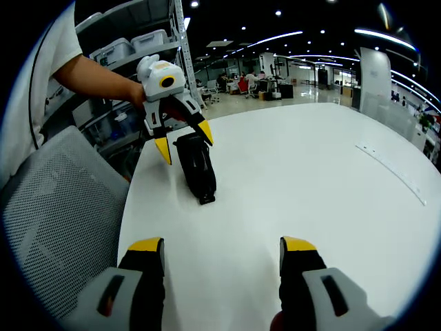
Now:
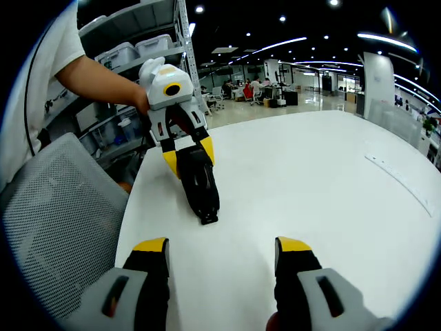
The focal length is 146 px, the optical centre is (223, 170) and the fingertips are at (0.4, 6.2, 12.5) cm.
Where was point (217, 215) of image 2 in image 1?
[214, 195]
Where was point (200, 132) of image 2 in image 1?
[196, 118]
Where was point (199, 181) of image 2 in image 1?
[197, 163]
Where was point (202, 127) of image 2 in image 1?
[198, 113]
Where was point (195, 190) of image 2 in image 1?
[193, 172]
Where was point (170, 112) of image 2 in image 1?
[164, 103]
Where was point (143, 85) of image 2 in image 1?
[140, 79]
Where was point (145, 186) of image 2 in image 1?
[145, 175]
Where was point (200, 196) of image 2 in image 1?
[198, 178]
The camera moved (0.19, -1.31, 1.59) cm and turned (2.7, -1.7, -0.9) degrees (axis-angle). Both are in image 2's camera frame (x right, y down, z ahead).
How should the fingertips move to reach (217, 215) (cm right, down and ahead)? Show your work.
Match in image 1: (214, 195)
Lens distortion: too large to triangulate
Depth by eye: about 20.6 cm
Right of the camera: about -0.8 cm
Down from the camera: about 6.5 cm
From the fingertips = (right, down, depth) - fingertips = (-0.8, 6.5, 20.6) - (0.4, 6.2, 12.5) = (-1.2, 0.3, 8.1) cm
Between the fingers? no
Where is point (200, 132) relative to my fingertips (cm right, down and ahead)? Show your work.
Match in image 1: (196, 118)
Lens distortion: small
With the camera's turn undone = (196, 118) rotated by (-2.7, 1.7, 0.9) degrees = (202, 125)
Disparity in y = 125 - 132 = -7 px, too small to triangulate
Depth by eye: about 23.7 cm
Right of the camera = (x - centre x) * depth / focal length = (200 - 223) * 23.7 / 146 = -3.7 cm
Down from the camera = (y - centre y) * depth / focal length = (132 - 170) * 23.7 / 146 = -6.2 cm
From the fingertips = (right, down, depth) - fingertips = (-3.7, -6.2, 23.7) - (0.4, 6.2, 12.5) = (-4.1, -12.4, 11.2) cm
Between the fingers? no
